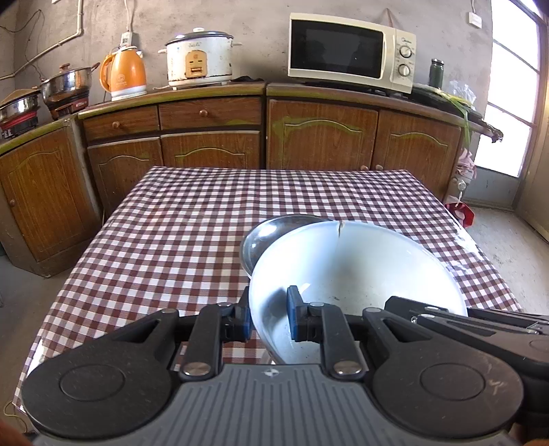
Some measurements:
### Camera distance of the surface at (269, 111)? Use cm.
About 75.2 centimeters

### How far away from the viewer does the surface at (420, 98) sit? Use cm.
About 78.3 centimeters

### Estimate how far from the lens the surface at (385, 218) is. Use cm.
About 56.5 centimeters

### From where this photo was taken, how far away is the surface at (80, 314)? Use cm.
About 30.8 centimeters

